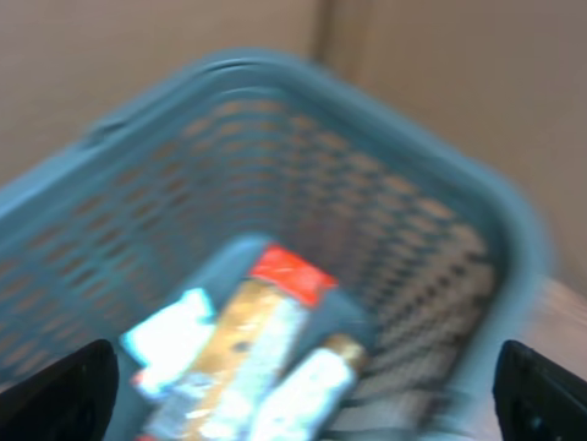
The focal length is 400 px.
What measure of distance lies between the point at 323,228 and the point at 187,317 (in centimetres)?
17.4

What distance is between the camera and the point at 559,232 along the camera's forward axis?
53.8cm

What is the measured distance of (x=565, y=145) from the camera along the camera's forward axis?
0.462 meters

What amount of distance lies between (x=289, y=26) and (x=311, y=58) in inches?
3.68

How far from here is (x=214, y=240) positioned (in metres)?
0.487

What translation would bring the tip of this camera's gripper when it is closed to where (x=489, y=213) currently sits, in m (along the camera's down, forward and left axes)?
(-0.039, 0.185, -0.139)

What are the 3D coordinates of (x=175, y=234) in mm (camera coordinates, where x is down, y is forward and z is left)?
(15, 413, 122)

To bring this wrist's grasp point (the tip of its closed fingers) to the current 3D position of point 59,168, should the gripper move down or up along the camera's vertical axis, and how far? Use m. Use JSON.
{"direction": "up", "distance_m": 0.069}

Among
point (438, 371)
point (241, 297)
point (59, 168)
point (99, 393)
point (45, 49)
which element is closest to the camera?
point (99, 393)

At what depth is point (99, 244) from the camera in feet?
1.097

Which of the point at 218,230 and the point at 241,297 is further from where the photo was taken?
the point at 218,230

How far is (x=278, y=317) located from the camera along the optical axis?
17.16 inches

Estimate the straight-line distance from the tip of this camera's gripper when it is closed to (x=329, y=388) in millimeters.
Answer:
336

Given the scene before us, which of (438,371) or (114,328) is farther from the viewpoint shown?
(114,328)

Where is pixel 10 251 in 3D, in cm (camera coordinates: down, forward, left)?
(2.1, 27.0, 19.1)

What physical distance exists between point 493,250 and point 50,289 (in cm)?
33.8

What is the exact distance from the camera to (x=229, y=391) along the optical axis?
0.385 m

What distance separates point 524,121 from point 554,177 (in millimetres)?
83

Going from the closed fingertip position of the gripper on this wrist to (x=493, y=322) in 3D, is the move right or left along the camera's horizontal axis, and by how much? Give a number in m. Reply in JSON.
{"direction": "right", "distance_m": 0.117}

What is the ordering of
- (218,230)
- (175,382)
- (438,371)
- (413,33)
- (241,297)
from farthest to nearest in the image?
1. (413,33)
2. (218,230)
3. (241,297)
4. (175,382)
5. (438,371)

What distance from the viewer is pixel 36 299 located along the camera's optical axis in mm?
312

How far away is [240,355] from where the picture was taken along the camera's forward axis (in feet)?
1.328

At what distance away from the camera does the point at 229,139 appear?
0.377 metres

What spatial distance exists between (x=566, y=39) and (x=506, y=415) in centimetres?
45.5

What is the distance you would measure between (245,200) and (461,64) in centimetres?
31.8

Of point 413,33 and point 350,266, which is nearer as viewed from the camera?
point 350,266

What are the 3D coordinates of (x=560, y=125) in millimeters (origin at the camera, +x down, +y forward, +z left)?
(-110, 452, -311)
